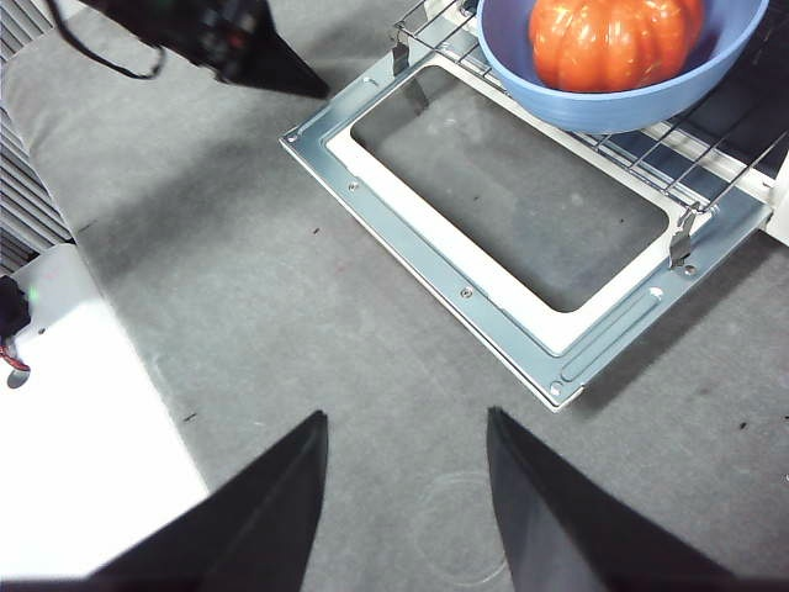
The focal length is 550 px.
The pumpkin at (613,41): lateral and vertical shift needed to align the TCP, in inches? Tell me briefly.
The offset is 3.9 inches to the right and 3.5 inches up.
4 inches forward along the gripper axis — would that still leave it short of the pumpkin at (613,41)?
Yes.
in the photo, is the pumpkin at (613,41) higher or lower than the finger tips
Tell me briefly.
The pumpkin at (613,41) is higher in the photo.
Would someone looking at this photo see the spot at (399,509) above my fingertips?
No.
